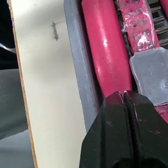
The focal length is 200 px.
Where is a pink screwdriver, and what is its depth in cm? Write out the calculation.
Position in the image: (105, 50)
Opposite edges: (89, 46), (123, 38)
Size in pixels = √((123 − 89)² + (46 − 38)²) = 35 px
Real size ≈ 2.0 cm
Distance = focal length × real size / size in pixels = 200 × 2.0 / 35 = 11.4 cm
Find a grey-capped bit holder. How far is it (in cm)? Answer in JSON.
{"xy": [159, 74], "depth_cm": 10.4}
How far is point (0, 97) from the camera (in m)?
0.255
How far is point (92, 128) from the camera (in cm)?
6.8
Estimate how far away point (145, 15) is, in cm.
11.8
